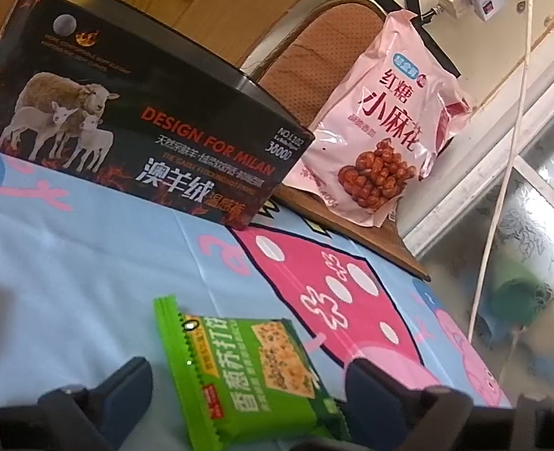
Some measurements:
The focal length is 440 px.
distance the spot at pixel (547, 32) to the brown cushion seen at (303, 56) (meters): 0.50
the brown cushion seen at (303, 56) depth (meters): 0.47
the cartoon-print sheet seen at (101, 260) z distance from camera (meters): 0.19
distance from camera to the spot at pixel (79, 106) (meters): 0.20
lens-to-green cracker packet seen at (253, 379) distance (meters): 0.17
